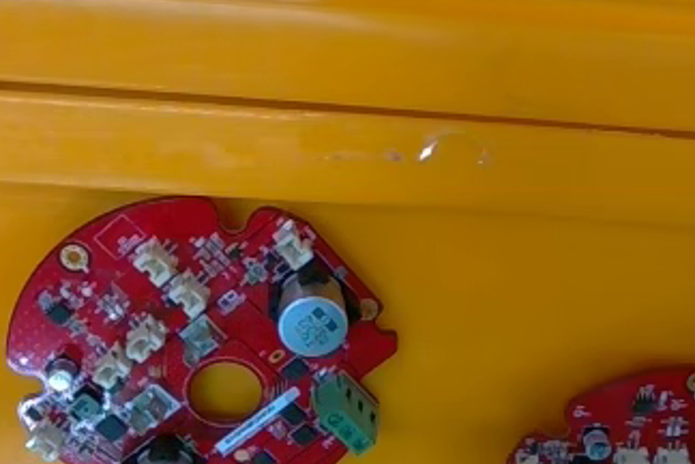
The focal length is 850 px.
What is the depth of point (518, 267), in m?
0.213
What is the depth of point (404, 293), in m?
0.214
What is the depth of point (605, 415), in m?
0.217
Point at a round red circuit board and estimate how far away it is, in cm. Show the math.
Pixel: (129, 280)
Endpoints: (8, 330), (366, 372)
Size in pixels = √((366 − 8)² + (372 − 330)²) = 360 px
True size ≈ 8.7 cm
Depth = focal length × true size / size in pixels = 850 × 8.7 / 360 = 20.5 cm
